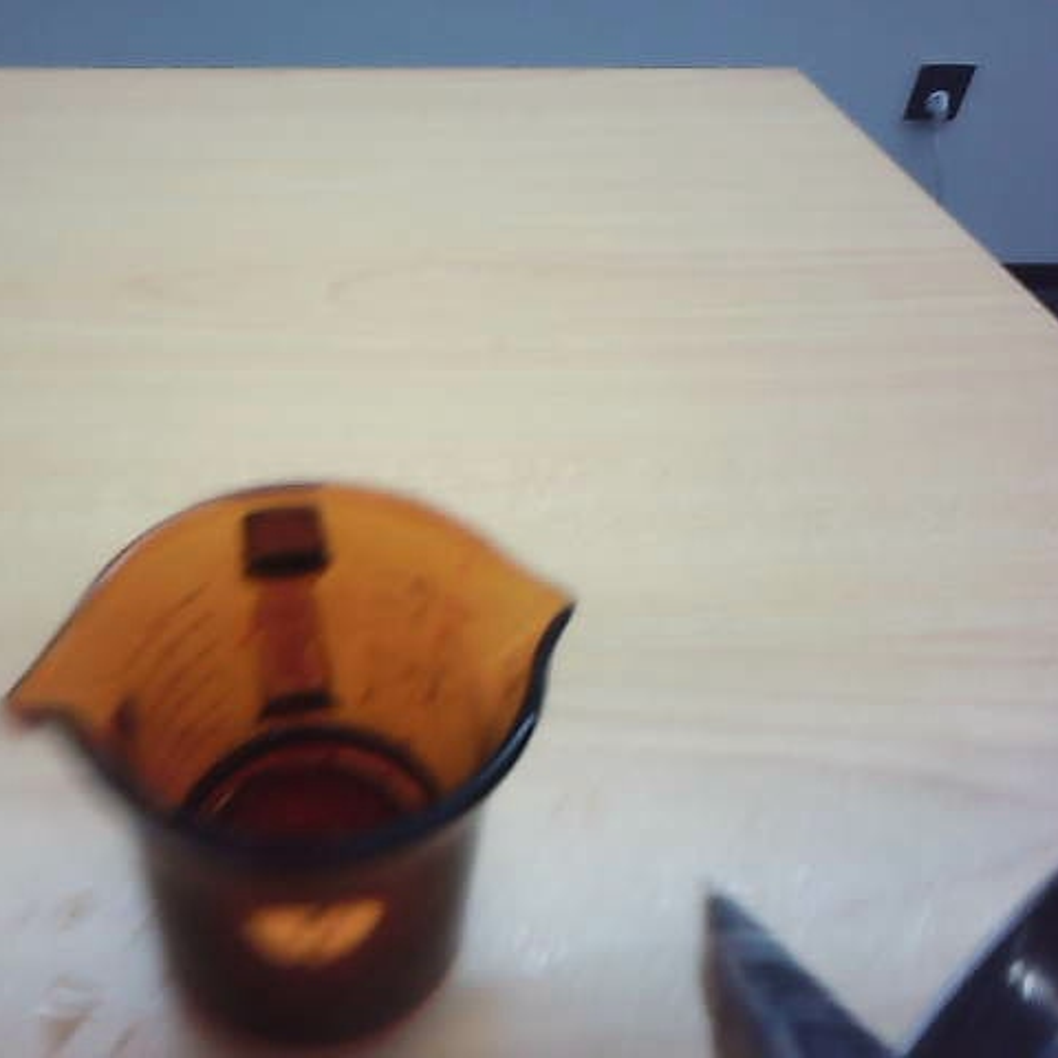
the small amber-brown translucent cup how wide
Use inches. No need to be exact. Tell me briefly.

Somewhere near 2in.

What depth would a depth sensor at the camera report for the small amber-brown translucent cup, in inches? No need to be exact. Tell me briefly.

It's about 6in away.

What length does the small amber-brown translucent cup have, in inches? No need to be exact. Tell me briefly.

I'd guess 3in.

